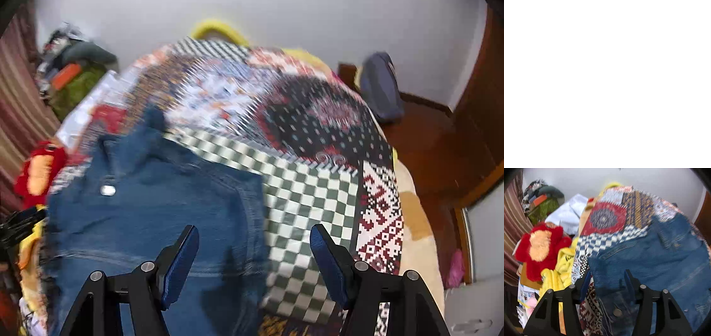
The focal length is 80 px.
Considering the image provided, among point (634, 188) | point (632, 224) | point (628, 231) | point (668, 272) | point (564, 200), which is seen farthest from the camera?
point (564, 200)

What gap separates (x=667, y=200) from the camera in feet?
3.035

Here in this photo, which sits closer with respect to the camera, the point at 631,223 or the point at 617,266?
the point at 617,266

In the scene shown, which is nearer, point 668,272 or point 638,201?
point 668,272

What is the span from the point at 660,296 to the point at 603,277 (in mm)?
118

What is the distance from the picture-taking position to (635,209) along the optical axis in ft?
1.069

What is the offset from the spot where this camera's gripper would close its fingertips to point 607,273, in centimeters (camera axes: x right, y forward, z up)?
(-0.1, 3.3, -1.2)

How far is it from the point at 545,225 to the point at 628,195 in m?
0.472

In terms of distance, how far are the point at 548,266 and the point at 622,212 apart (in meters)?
0.388

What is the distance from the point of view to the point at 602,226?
0.977ft

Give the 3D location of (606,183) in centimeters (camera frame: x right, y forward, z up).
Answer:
(-1.9, 85.8, 101.6)

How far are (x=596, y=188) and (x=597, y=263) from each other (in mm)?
1263

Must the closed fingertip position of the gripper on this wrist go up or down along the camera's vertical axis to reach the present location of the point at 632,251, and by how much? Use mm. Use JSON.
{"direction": "up", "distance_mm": 33}

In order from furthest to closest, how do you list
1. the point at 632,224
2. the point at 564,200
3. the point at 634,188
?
the point at 564,200 → the point at 634,188 → the point at 632,224

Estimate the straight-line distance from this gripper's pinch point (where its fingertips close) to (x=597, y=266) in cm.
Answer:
4.2

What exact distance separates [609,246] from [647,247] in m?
0.098

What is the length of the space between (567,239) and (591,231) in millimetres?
137

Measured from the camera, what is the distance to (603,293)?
0.143m

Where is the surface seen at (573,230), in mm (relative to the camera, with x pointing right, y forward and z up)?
(-209, 435, 126)

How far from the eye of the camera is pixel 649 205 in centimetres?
33.1

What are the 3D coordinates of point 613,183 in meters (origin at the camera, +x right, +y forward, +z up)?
(0.079, 0.862, 0.995)

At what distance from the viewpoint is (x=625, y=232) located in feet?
0.750

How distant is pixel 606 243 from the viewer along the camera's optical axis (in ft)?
0.701

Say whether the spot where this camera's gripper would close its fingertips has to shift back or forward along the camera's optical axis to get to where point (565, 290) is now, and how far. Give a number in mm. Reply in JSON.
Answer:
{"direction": "back", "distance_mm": 65}

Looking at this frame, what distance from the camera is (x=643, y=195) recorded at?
0.362 m

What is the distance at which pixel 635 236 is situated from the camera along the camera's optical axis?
222 millimetres
